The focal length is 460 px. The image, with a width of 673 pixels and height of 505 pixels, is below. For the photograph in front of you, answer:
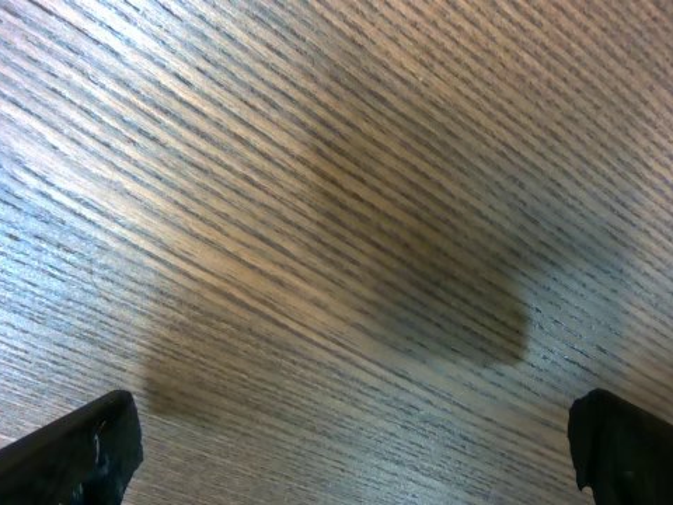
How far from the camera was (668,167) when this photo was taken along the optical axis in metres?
0.09

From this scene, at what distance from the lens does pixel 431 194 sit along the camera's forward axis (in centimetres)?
9.1

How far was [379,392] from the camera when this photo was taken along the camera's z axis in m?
0.11

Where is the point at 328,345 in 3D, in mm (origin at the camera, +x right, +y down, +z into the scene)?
(-2, 21, 102)

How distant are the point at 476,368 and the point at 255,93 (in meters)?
0.08

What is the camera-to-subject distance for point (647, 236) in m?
0.10

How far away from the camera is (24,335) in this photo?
9.9 cm

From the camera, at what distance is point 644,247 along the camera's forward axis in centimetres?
9.7

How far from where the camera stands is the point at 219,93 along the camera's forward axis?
84 mm

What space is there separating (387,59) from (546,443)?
10.2cm

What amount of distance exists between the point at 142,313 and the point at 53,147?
0.04 m

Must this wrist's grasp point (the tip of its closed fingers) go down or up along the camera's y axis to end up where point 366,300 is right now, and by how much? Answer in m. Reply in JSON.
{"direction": "up", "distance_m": 0.024}

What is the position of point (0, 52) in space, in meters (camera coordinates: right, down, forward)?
(-0.057, -0.034, 0.081)

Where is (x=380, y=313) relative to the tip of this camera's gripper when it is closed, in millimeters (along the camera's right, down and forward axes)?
(5, -21, 5)

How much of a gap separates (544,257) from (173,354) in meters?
0.08

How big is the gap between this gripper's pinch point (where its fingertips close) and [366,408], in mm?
14

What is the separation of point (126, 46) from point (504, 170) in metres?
0.07

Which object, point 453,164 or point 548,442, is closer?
point 453,164

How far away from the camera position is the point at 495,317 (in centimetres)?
10.2

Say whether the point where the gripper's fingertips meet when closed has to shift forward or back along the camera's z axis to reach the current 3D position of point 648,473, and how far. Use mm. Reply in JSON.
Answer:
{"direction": "back", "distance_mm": 25}

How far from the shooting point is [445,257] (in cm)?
9.6

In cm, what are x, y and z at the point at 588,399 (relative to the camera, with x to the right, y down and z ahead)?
(5.2, 3.0, 9.0)

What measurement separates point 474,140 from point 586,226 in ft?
0.10

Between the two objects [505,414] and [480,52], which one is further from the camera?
[505,414]

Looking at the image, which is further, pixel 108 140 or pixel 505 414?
pixel 505 414
